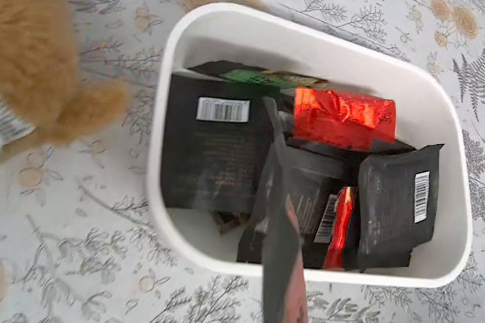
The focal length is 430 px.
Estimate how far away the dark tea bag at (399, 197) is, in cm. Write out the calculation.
True size ≈ 8.0 cm
Edge pixels: (399, 262), (400, 155)
Size in the image = √((400 − 399)² + (262 − 155)²) = 107 px
Depth = focal length × true size ÷ size in the image = 430 × 8.0 ÷ 107 = 32.1 cm
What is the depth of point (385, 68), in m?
0.346
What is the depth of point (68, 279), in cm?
25.6
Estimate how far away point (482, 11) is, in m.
0.538
